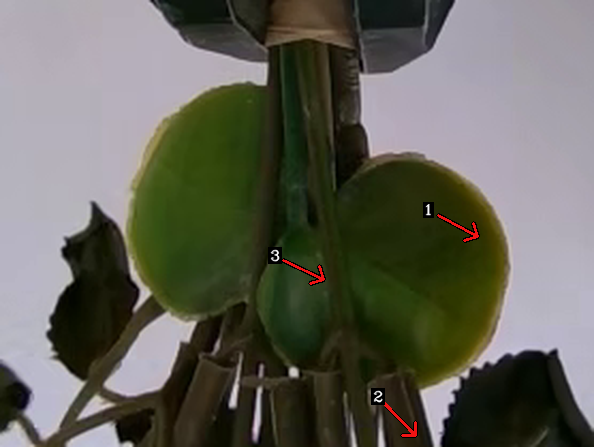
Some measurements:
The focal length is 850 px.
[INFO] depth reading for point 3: 9.4cm
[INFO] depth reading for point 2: 9.5cm
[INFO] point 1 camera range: 9.6cm
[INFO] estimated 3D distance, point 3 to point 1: 1.8cm
